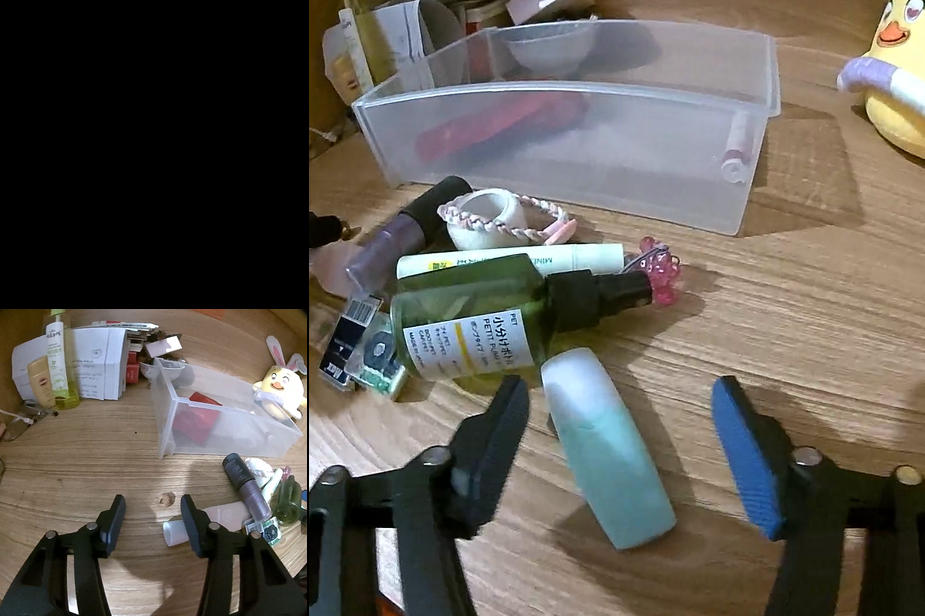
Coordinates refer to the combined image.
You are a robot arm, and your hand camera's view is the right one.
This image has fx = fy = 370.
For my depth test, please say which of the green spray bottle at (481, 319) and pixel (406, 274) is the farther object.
I'd go with pixel (406, 274).

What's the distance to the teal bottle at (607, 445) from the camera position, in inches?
4.4 inches from the camera.

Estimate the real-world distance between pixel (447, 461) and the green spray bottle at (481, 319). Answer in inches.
Around 2.1 inches.

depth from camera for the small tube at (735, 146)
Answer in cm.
13.6 centimeters from the camera.

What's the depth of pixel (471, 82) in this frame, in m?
Estimated at 0.269 meters.

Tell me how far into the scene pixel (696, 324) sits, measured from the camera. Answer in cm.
Close to 15.1 centimeters.

